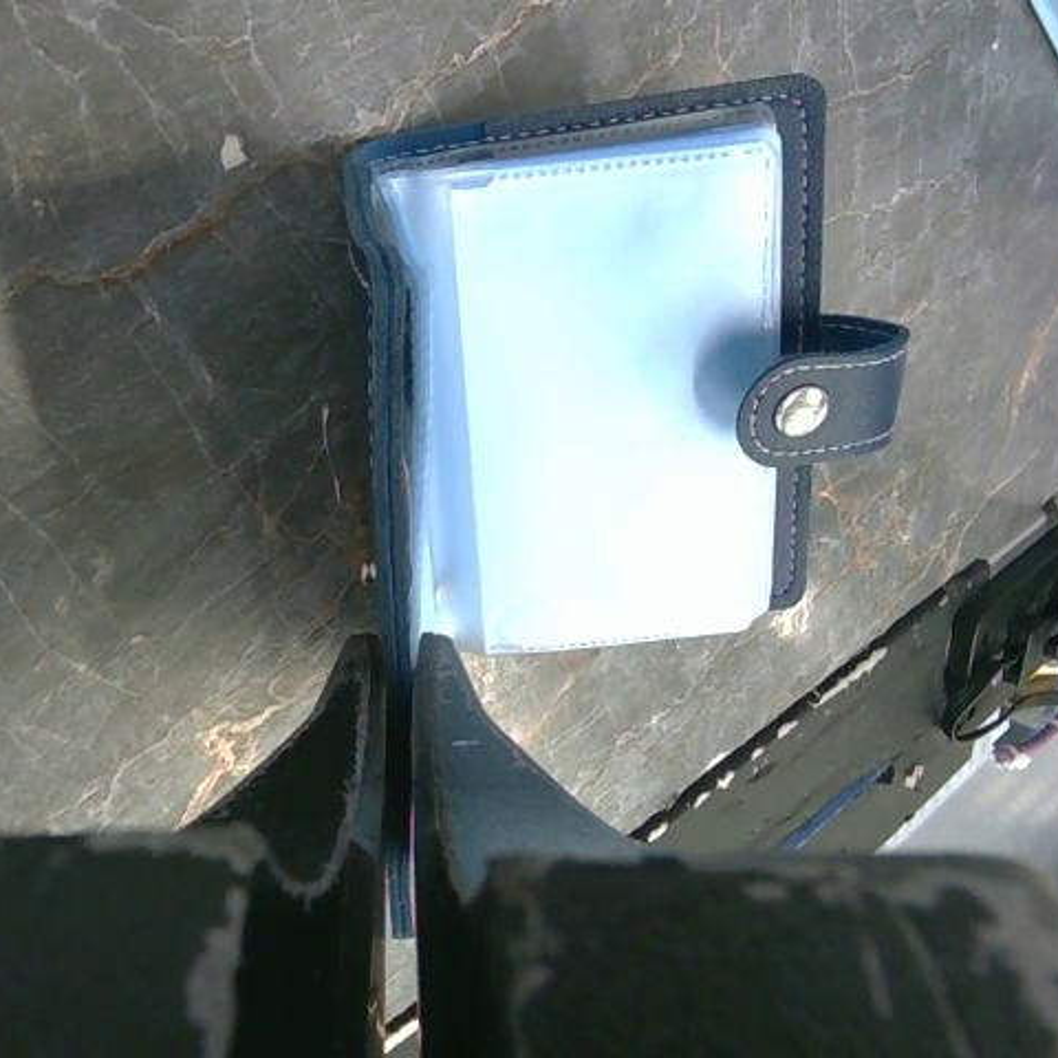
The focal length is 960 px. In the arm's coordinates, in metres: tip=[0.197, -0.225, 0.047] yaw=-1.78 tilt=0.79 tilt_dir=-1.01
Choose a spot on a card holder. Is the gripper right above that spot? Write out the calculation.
Card holder: at (622, 384)
Spot straight below the gripper: (277, 569)
Error right in the image ≈ 0.051 m
Error up in the image ≈ 0.035 m
Image right, in the arm's axes = (cos(yaw), sin(yaw)) = (cos(-1.78), sin(-1.78)) = (-0.208, -0.978)
Image up, in the arm's axes = (-sin(yaw), cos(yaw)) = (0.978, -0.208)
Move = error right × image right + error up × image up = 0.051 × (-0.208, -0.978) + 0.035 × (0.978, -0.208) = (0.024, -0.057) m
Goal = tip + move = (0.197, -0.225) + (0.024, -0.057) = (0.221, -0.282) m
Length of the move = √(0.024² + (-0.057)²) = 0.062 m
Lined up (within 0.02 m)? 0.062 ≥ 0.02, so no
